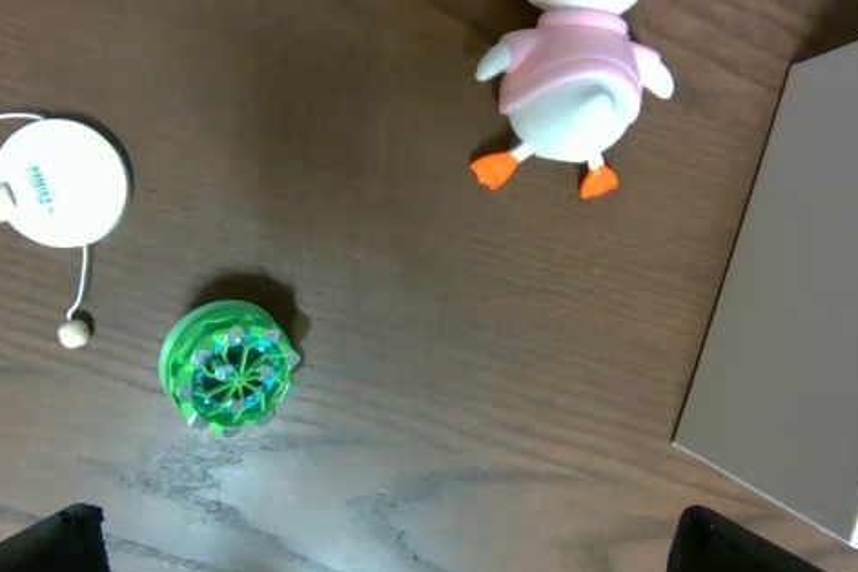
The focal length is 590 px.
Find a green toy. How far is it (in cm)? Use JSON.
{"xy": [232, 357], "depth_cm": 22.8}
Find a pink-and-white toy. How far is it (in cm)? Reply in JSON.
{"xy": [576, 66], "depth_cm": 21.5}
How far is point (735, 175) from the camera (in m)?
0.277
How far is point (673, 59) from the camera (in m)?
0.265
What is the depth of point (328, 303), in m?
0.263
